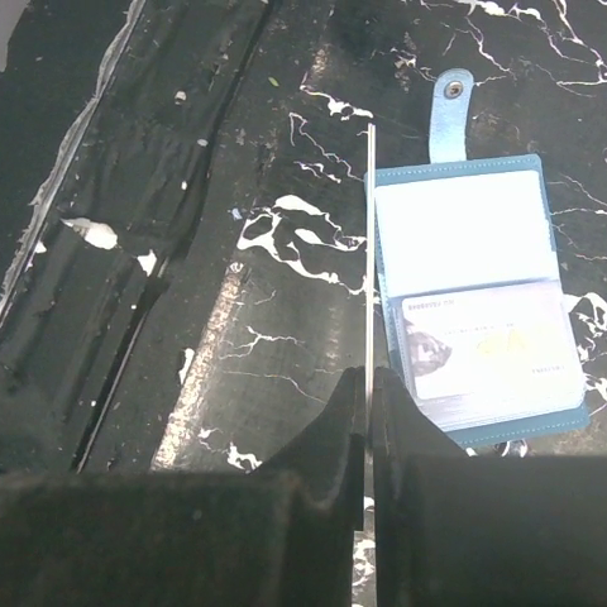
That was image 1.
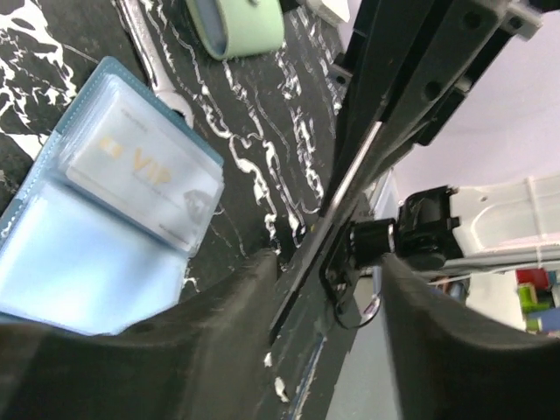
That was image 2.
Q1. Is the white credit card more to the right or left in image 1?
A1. Right

